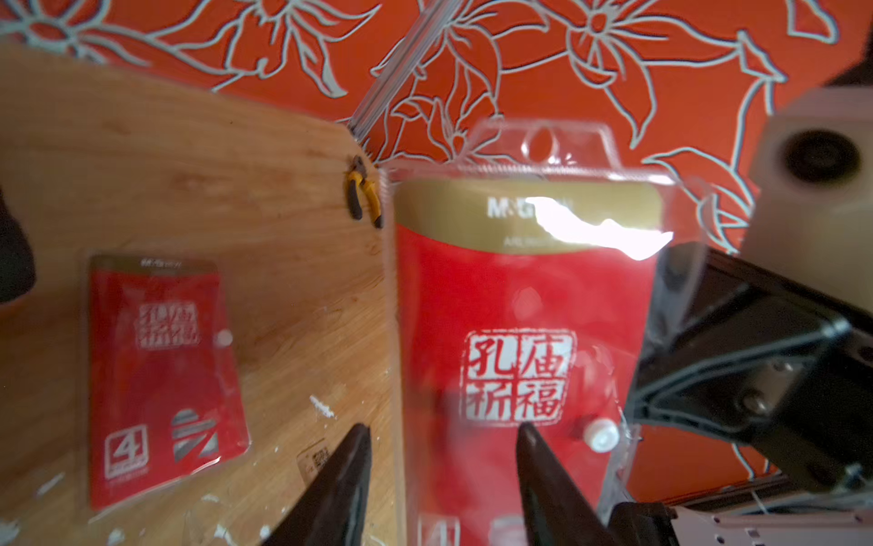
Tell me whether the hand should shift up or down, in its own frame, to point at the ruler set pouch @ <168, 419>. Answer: Down.
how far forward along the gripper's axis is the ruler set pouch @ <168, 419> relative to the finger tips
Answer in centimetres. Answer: 7.5 centimetres.
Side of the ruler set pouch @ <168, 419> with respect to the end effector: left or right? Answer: Left.
